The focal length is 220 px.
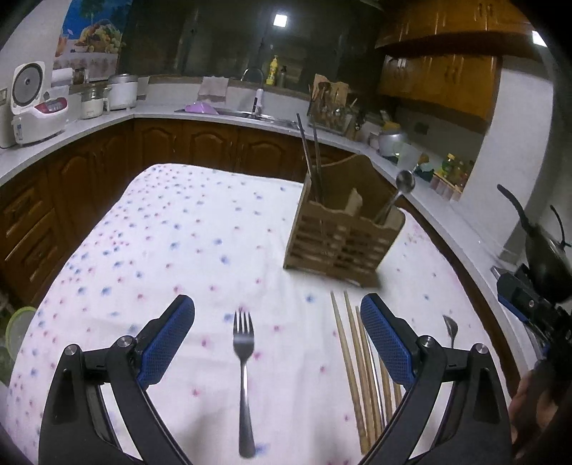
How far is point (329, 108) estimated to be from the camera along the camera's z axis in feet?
4.481

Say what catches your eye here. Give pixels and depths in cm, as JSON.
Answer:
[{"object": "spoon", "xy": [405, 180], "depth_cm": 27.8}, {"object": "worktop", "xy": [178, 229], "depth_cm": 34.4}]

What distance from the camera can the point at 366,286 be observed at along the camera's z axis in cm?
33.7

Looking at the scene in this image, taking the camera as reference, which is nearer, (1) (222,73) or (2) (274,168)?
(2) (274,168)

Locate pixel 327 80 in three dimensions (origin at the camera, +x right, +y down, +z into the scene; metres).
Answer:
(0.376, -1.115, 1.281)

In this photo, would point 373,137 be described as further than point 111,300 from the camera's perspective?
Yes

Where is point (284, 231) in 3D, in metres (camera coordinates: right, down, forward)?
(0.016, -0.007, 0.408)

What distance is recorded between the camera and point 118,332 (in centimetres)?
18.0

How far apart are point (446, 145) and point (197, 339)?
1607 mm

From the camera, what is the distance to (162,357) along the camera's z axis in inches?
2.74

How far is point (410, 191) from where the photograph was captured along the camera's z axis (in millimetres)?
278

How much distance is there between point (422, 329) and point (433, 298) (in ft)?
0.329

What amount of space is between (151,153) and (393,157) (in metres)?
1.515

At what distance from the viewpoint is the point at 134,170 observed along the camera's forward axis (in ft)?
4.008

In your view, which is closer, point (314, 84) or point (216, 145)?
point (216, 145)

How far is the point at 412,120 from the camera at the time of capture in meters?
1.371

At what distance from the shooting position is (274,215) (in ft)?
1.459

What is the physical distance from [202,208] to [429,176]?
1272 millimetres
